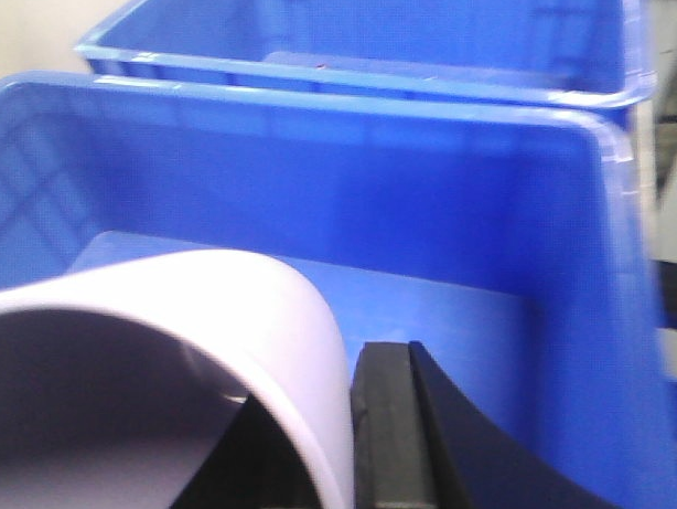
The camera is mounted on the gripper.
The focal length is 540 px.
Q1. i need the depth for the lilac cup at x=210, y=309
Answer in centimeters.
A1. 8.5 cm

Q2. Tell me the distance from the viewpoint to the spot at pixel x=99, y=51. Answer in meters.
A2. 0.436 m

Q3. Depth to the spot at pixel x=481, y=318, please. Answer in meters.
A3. 0.415 m

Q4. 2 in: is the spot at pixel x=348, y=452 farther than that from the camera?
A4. yes

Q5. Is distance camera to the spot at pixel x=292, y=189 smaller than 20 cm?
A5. no

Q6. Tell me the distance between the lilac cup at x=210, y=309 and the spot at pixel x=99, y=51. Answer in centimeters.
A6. 42.6 cm

